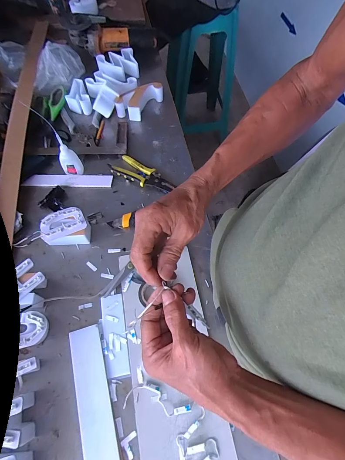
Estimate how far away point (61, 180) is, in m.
0.57
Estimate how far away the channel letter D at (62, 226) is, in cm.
50.1
